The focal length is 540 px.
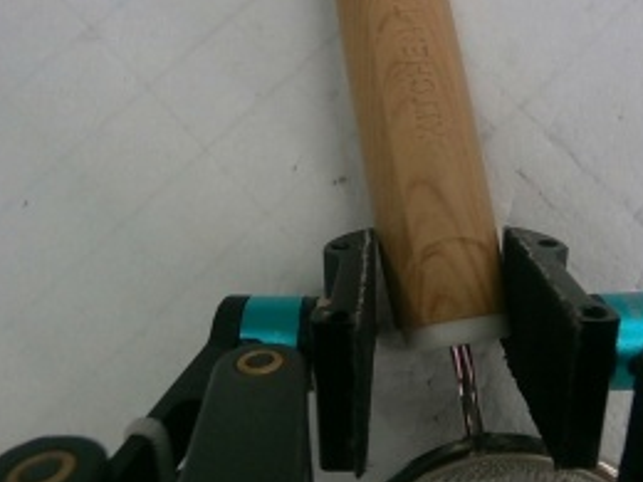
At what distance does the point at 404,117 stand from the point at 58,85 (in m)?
0.077

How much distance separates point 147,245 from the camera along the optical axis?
0.383 ft

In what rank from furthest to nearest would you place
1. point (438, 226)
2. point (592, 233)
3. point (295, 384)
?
point (592, 233)
point (438, 226)
point (295, 384)

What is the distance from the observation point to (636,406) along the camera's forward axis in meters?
0.063

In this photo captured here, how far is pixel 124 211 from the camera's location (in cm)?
11.8

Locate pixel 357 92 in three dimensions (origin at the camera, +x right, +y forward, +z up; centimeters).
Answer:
(0.8, 11.0, 3.0)

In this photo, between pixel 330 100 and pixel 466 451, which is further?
pixel 330 100

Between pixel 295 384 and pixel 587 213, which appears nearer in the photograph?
pixel 295 384

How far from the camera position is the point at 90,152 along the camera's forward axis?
0.399 ft

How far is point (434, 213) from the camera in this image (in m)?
0.088

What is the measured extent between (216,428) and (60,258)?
76mm

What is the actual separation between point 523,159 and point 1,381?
0.383ft

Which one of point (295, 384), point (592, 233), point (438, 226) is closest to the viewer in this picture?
point (295, 384)

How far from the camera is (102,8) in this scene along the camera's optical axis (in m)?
0.127

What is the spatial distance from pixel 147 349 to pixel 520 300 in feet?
0.244

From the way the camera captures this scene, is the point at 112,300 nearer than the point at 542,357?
No

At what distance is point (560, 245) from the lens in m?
0.083

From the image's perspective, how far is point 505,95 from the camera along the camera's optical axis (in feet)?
0.376

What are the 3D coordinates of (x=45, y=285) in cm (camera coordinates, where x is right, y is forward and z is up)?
(-5.6, 11.7, -0.9)

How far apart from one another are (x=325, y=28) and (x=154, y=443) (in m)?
0.093

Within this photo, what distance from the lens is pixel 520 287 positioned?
81 mm

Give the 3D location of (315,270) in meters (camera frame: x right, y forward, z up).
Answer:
(-0.001, 0.112, -0.006)
